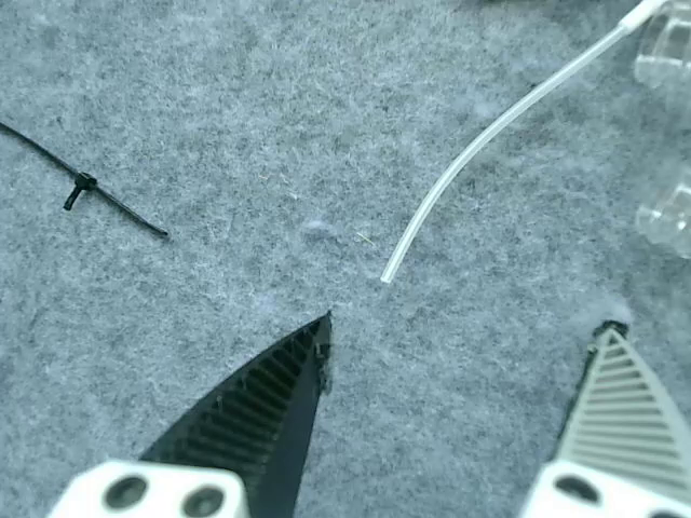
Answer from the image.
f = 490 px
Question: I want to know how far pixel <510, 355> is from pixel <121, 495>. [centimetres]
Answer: Around 10.5 centimetres.

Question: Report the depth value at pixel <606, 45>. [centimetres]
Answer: Around 12.8 centimetres.

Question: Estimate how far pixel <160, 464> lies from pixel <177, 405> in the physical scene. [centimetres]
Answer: Around 8.6 centimetres.

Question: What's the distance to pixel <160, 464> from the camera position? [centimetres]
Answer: Around 8.0 centimetres.

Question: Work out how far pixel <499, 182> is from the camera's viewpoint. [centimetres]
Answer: Around 13.9 centimetres.

